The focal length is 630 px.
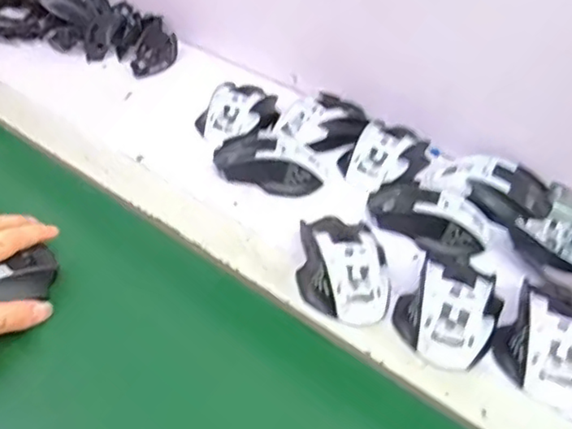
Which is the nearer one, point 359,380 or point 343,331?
point 343,331

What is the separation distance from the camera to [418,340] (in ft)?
1.57

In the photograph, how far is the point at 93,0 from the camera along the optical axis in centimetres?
88.5

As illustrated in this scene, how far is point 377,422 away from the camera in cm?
68.4

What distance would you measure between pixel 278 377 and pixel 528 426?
12.96 inches

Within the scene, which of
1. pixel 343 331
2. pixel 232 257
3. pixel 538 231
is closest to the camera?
pixel 343 331

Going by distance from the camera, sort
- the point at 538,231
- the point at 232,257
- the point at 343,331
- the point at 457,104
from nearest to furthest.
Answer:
1. the point at 343,331
2. the point at 232,257
3. the point at 538,231
4. the point at 457,104

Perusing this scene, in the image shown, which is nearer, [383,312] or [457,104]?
[383,312]

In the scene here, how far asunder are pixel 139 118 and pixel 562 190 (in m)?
0.45

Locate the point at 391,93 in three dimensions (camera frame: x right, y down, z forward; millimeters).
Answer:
(121, -139, 735)

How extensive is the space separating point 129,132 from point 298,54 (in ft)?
0.76

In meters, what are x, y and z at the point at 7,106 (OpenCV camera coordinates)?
(-0.316, -0.123, 0.698)

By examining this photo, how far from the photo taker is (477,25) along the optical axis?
672 mm

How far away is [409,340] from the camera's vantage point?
0.48 meters

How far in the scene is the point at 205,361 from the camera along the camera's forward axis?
2.338 ft

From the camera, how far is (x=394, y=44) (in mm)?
717

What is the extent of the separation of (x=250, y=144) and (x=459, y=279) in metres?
0.25

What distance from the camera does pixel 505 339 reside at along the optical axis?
498 millimetres

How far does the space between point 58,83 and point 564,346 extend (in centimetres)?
60.8

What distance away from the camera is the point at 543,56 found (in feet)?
2.09

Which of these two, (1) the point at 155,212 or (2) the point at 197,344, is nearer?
(1) the point at 155,212

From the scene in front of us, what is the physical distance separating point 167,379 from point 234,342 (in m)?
0.09

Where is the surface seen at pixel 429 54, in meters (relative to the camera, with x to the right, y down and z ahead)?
(0.158, -0.176, 0.704)
